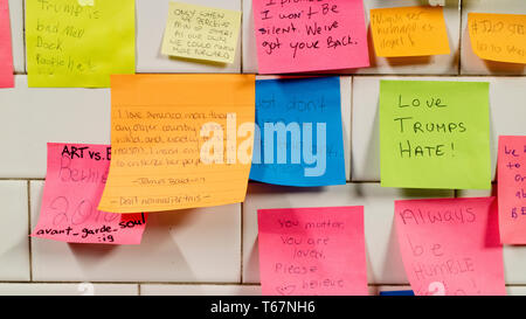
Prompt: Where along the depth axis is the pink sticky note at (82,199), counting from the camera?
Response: Roughly 41.4 cm.

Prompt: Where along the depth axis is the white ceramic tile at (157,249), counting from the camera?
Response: Roughly 42.1 cm.

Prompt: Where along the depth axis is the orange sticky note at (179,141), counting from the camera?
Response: Roughly 40.9 cm.

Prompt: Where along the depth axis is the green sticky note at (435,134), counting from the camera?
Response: Roughly 40.8 cm.

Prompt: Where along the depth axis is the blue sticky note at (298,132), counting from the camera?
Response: Roughly 40.9 cm.

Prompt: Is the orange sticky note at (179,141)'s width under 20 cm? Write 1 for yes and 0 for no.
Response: 1

